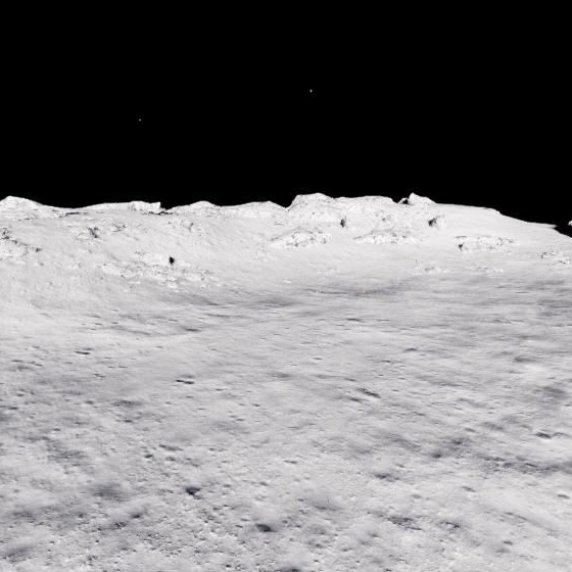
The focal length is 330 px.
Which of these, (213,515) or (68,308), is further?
(68,308)

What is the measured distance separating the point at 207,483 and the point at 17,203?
51.9m

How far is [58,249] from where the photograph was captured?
3081 cm

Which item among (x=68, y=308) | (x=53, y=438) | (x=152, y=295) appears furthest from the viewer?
(x=152, y=295)

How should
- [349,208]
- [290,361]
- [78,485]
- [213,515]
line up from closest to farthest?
[213,515], [78,485], [290,361], [349,208]

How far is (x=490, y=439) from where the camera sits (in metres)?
11.7

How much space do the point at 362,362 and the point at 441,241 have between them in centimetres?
4799

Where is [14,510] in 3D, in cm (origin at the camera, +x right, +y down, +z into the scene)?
(-655, 543, 776)

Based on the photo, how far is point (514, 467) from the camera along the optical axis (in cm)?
1040

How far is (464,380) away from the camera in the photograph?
15.7 metres

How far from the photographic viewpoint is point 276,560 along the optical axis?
6.98 meters

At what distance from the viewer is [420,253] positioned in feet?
171

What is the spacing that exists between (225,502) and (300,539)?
2147 mm

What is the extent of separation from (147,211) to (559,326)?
51.8m

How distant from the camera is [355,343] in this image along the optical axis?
19.4 meters

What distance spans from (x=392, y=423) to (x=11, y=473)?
12.1 metres

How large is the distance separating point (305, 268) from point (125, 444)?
113ft

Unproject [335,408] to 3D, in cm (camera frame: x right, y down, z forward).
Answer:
(199, 490, 1284)

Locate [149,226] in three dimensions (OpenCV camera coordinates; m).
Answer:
(-17.65, -7.67, 43.12)

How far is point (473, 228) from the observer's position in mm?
62491

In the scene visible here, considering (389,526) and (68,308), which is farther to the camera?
(68,308)

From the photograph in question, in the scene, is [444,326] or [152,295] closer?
[444,326]

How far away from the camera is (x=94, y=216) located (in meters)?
42.6
